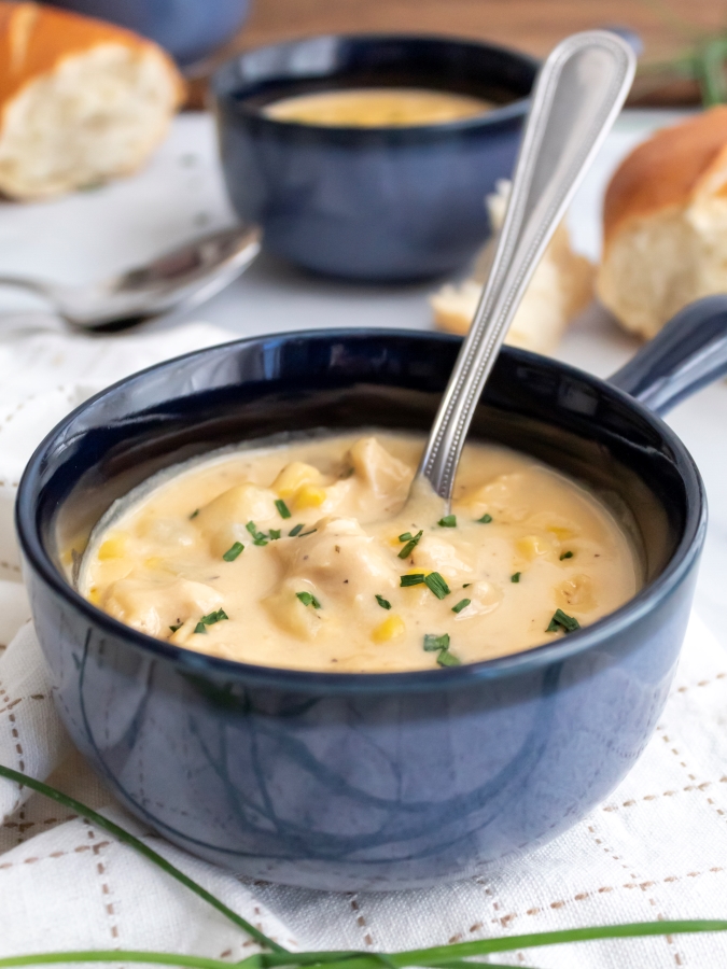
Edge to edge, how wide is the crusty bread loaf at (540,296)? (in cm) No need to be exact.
5 centimetres
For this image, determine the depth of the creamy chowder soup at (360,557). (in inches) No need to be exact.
15 inches
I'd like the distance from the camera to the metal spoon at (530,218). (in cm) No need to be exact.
45 centimetres
